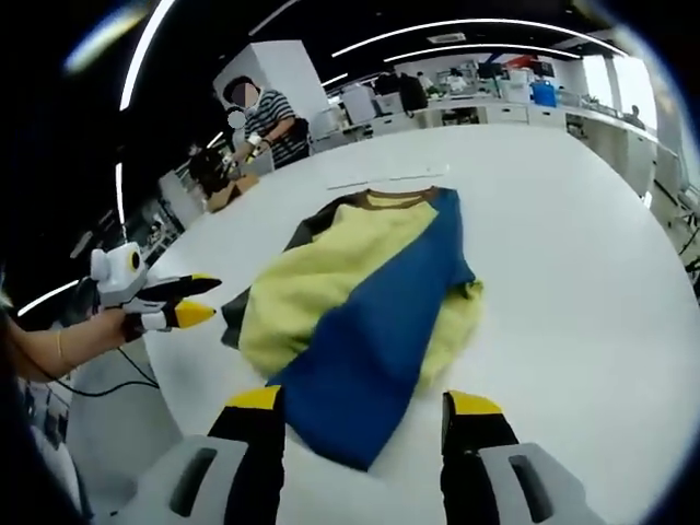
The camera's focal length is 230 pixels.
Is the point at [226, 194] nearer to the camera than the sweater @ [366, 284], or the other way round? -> The sweater @ [366, 284]
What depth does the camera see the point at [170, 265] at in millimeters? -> Roughly 784 mm
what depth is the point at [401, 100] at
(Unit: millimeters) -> Roughly 1665 mm
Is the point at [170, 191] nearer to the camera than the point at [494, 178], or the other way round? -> The point at [494, 178]
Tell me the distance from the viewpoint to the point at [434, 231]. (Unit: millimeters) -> Roughly 255 mm
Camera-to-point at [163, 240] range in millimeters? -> Roughly 3768 mm
